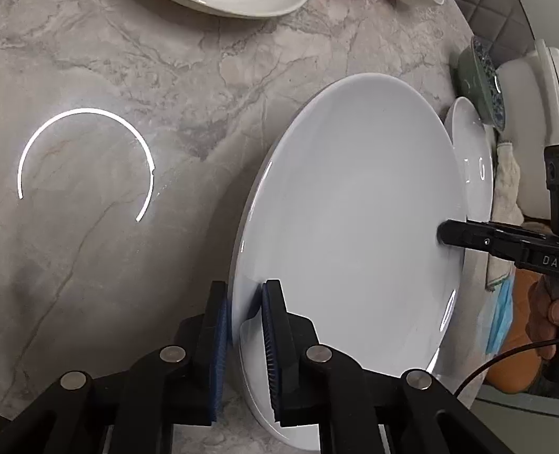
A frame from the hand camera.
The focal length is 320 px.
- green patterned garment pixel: No green patterned garment in view.
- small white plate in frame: Yes.
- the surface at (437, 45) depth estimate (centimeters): 36.7
